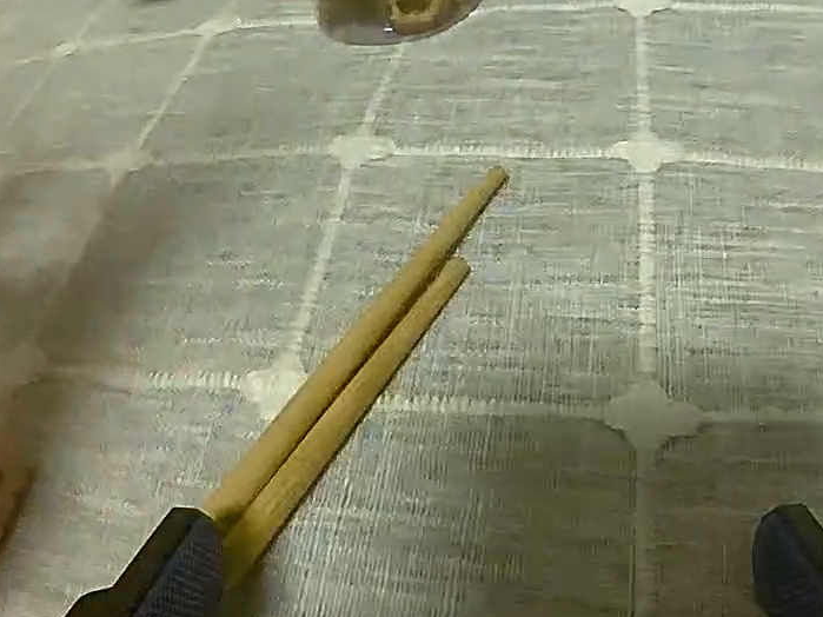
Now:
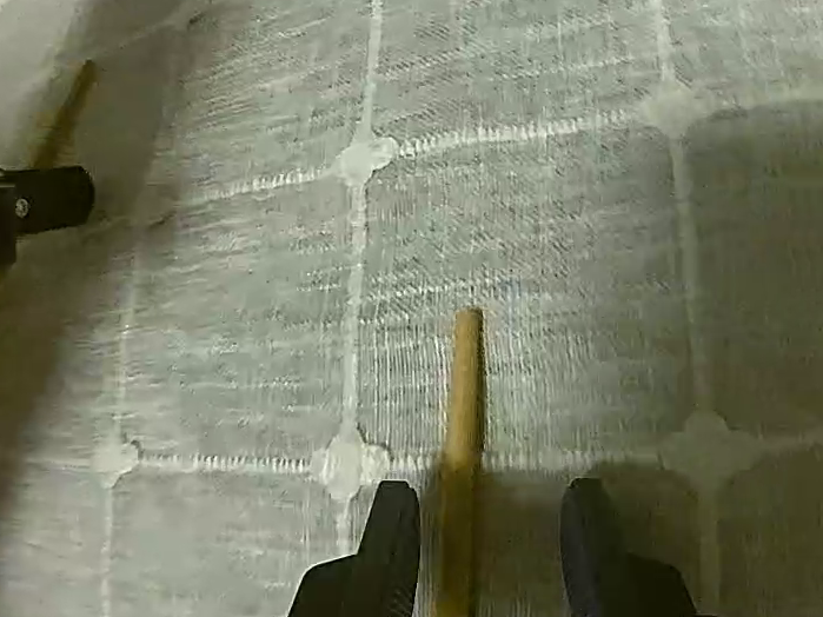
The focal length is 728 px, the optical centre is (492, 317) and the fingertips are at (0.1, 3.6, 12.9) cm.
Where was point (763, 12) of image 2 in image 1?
out of view
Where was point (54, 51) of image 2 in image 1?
[359, 119]
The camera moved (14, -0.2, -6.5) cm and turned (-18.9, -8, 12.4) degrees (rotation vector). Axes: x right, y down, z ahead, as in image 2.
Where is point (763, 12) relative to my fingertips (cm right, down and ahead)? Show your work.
Same point in image 1: out of view, so can't triangulate
Depth ≈ 14.0 cm
Right of the camera ≈ 5.9 cm
Down from the camera ≈ -6.6 cm
Offset = (right, down, depth) - fingertips = (5.9, -6.6, 14.0) - (0.1, 3.6, 12.9) = (5.8, -10.2, 1.1) cm
If I closed now, would that point be between the fingertips? no
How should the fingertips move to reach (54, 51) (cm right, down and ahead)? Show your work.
Same point in image 1: (359, 119)
Lens distortion: too large to triangulate
Depth ≈ 23.1 cm
Right of the camera ≈ -17.0 cm
Down from the camera ≈ -10.3 cm
Offset = (right, down, depth) - fingertips = (-17.0, -10.3, 23.1) - (0.1, 3.6, 12.9) = (-17.1, -13.9, 10.2) cm
If I closed now, would that point be between the fingertips? no
